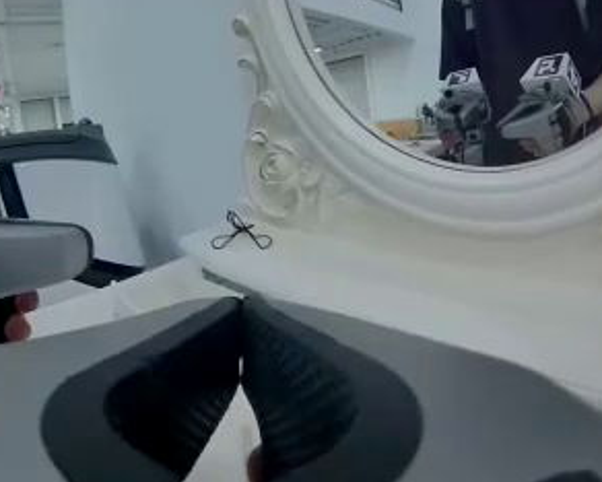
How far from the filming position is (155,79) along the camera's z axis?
25.71 inches

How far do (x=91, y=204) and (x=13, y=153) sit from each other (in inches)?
8.20

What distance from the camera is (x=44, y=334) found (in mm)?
379

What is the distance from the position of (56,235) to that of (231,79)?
45.9cm

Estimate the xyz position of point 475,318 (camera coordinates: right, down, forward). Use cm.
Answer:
(14.4, 6.9, 26.0)

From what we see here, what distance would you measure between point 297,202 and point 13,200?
1.843 ft

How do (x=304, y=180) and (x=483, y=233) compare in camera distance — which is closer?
(x=483, y=233)

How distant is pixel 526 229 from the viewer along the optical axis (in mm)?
259

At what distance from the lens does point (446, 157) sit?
312mm

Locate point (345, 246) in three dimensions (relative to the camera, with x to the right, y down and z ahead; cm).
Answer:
(5.6, 0.7, 41.0)

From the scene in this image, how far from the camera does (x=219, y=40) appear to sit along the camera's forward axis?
0.460 metres

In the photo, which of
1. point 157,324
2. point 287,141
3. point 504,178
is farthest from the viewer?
point 287,141

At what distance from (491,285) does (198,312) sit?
0.946 ft

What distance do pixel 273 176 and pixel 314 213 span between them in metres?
0.076

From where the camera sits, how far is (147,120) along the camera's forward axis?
0.754 meters

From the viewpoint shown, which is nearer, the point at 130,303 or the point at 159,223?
the point at 130,303

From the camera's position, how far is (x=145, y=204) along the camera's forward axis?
963 mm

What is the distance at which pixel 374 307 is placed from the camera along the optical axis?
0.293 meters

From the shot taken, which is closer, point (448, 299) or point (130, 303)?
point (448, 299)

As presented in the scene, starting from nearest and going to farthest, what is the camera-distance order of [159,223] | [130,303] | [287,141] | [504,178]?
1. [504,178]
2. [130,303]
3. [287,141]
4. [159,223]

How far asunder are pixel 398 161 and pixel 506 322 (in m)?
0.179

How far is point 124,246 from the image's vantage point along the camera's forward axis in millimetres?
720

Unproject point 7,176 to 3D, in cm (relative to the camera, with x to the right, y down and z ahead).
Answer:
(-57.2, -9.0, 44.5)
